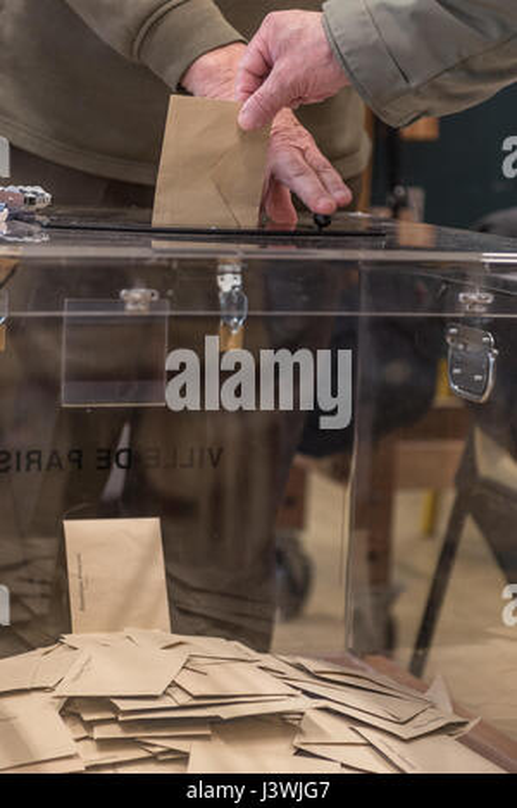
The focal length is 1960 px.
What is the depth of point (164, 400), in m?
1.777
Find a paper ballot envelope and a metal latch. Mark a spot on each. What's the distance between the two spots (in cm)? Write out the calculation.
Paper ballot envelope: at (116, 574), depth ≈ 181.4 cm
Metal latch: at (231, 305), depth ≈ 167.8 cm
Gap across the image ≈ 26.5 cm
Depth gap = 181.4 − 167.8 = 13.6 cm
Distance = √(gap across the image² + depth gap²) = √(26.5² + 13.6²) = 29.8 cm
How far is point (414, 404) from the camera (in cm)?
228.1
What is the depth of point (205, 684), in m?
1.607
